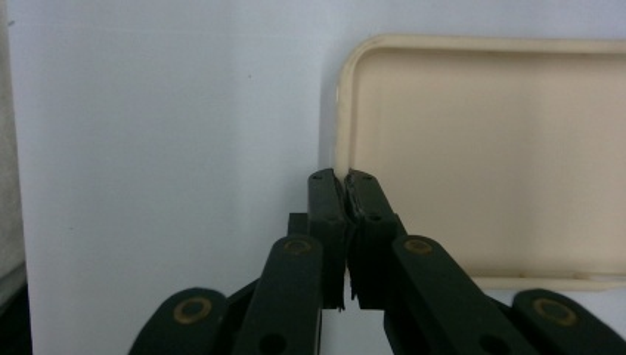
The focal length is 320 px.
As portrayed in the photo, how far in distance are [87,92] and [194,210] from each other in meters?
0.053

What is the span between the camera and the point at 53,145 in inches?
4.32

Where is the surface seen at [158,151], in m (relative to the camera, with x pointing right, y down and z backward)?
(-0.053, -0.009, -0.110)

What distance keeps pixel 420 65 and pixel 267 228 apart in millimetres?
76

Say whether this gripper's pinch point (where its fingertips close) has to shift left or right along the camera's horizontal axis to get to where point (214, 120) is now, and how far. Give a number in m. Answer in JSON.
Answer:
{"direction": "left", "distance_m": 0.042}

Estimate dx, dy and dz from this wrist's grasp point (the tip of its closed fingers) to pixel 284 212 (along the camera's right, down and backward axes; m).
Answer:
(-0.019, 0.006, 0.000)

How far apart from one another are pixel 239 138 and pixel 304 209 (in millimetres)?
33

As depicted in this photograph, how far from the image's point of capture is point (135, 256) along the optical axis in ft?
0.374

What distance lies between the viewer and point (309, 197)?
0.273 feet

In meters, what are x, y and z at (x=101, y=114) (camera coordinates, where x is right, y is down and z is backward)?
(-0.072, -0.021, -0.109)

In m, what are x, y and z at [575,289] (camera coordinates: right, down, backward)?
(0.095, 0.041, -0.116)

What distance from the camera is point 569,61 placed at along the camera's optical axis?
0.353 feet

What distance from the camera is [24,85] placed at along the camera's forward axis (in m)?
0.107

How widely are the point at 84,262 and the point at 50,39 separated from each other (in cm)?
7.7

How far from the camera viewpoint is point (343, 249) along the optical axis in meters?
0.075

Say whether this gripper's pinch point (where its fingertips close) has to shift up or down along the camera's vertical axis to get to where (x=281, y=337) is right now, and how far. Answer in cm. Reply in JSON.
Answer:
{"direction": "down", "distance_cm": 1.7}

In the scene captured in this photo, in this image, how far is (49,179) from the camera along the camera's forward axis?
4.36 inches

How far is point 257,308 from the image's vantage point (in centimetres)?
5.3

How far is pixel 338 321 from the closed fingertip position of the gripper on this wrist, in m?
0.046

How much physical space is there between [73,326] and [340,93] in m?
0.127

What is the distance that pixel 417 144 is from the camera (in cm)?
11.0

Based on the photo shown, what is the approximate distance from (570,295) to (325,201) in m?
0.104
